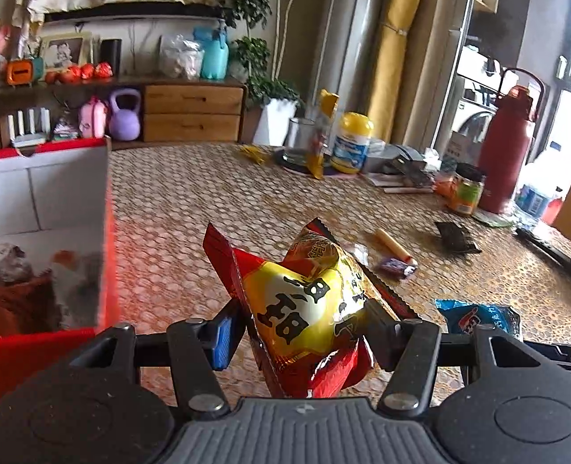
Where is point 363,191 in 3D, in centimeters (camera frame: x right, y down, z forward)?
(13.2, -6.9, 55.7)

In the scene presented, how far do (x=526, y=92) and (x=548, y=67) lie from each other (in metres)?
2.167

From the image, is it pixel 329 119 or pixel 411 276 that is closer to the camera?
pixel 411 276

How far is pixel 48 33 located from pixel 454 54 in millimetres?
2160

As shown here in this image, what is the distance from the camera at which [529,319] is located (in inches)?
12.34

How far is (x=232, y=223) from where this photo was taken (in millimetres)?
406

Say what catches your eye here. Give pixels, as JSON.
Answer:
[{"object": "red box", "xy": [103, 240]}]

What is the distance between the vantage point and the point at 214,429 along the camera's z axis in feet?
0.176

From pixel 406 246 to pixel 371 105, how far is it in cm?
134.6

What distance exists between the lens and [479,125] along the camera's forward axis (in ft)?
5.524

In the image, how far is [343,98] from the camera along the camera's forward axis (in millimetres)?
1633

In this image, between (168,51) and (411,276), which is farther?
(168,51)

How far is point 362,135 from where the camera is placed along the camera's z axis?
56.9 cm

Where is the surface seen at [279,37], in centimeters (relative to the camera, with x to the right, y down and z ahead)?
(-4.3, -104.1, 157.6)

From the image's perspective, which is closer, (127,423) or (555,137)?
(127,423)

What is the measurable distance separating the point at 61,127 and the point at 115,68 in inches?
16.63

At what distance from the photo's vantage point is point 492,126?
1.766 feet

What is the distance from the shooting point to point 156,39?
1530 mm
